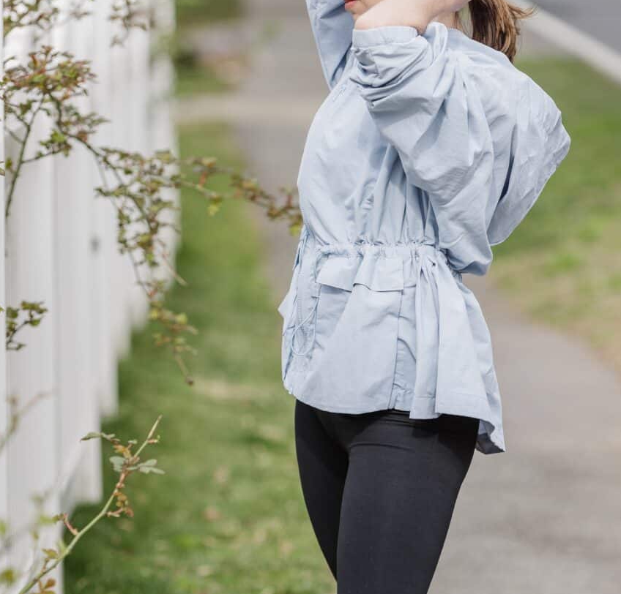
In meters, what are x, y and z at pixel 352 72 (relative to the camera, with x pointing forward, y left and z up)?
(4.65, -0.07, 0.38)

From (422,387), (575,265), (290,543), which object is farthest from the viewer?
(575,265)

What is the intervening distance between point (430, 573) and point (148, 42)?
31.9ft

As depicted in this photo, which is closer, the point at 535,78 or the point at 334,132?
the point at 334,132

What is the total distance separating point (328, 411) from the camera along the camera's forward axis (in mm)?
4963

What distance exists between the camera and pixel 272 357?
14.1 meters

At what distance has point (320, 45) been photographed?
5.64 m

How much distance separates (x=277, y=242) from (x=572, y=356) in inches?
227

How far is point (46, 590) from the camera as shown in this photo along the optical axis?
4.32 metres

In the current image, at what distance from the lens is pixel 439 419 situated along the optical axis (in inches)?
191

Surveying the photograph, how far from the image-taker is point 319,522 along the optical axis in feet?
17.6

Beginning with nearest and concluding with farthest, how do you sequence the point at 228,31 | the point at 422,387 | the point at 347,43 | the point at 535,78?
the point at 422,387 → the point at 347,43 → the point at 535,78 → the point at 228,31

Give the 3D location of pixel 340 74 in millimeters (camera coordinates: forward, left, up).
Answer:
(5661, -63, 459)

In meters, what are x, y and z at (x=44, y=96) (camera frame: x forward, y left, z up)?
(6.40, 0.62, 0.47)

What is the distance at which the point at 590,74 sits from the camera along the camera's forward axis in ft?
98.5

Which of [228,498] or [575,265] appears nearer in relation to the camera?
[228,498]

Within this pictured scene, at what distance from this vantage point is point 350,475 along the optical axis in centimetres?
492

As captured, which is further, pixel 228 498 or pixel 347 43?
pixel 228 498

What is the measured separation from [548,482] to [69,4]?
2825 mm

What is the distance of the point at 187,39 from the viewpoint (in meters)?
28.1

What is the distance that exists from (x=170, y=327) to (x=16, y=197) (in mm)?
795

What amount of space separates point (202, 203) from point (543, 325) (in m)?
6.82

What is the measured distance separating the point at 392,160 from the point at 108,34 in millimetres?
6006
